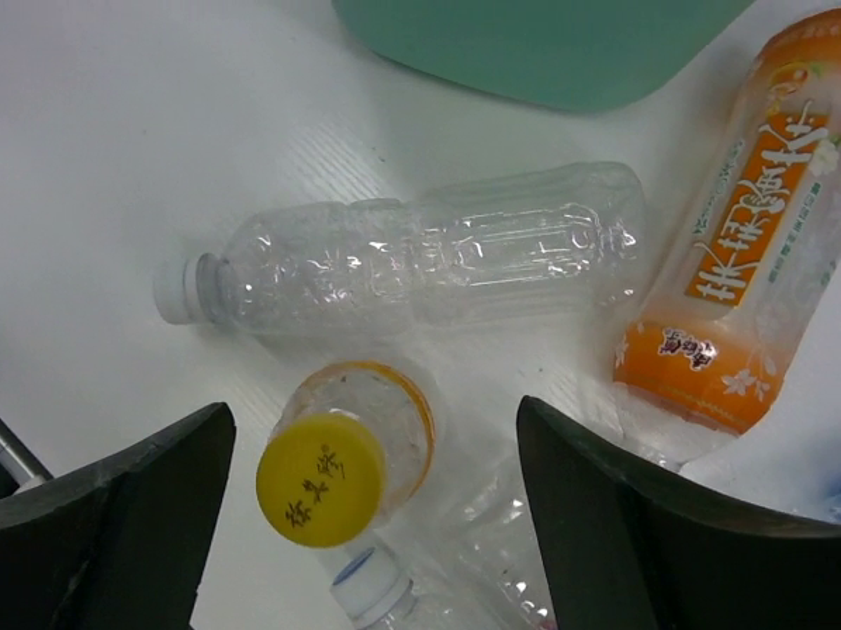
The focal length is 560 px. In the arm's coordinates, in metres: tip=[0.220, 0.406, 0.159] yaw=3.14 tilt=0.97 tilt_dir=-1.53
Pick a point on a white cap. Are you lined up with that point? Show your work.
White cap: pixel (373, 582)
Where the gripper would land if it went straight down: (376, 412)
Gap right in the picture ≈ -0.011 m
Gap up in the picture ≈ -0.077 m
Picture right, in the arm's axes = (cos(yaw), sin(yaw)) = (cos(3.14), sin(3.14)) = (-1.000, 0.002)
Picture up, in the arm's axes = (-sin(yaw), cos(yaw)) = (-0.002, -1.000)
Move = gap right × picture right + gap up × picture up = -0.011 × (-1.000, 0.002) + (-0.077) × (-0.002, -1.000) = (0.011, 0.077) m
New position = tip + move = (0.220, 0.406) + (0.011, 0.077) = (0.231, 0.483) m
Distance to move = √(0.011² + 0.077²) = 0.078 m
Lined up (within 0.02 m)? 0.078 ≥ 0.02, so no
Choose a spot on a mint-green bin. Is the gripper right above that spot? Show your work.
Mint-green bin: pixel (580, 55)
Where the gripper would land if it went straight down: (376, 412)
Gap right in the picture ≈ 0.077 m
Gap up in the picture ≈ 0.138 m
Picture right, in the arm's axes = (cos(yaw), sin(yaw)) = (cos(3.14), sin(3.14)) = (-1.000, 0.002)
Picture up, in the arm's axes = (-sin(yaw), cos(yaw)) = (-0.002, -1.000)
Move = gap right × picture right + gap up × picture up = 0.077 × (-1.000, 0.002) + 0.138 × (-0.002, -1.000) = (-0.077, -0.138) m
New position = tip + move = (0.220, 0.406) + (-0.077, -0.138) = (0.143, 0.268) m
Distance to move = √((-0.077)² + (-0.138)²) = 0.158 m
Lined up (within 0.02 m)? 0.158 ≥ 0.02, so no
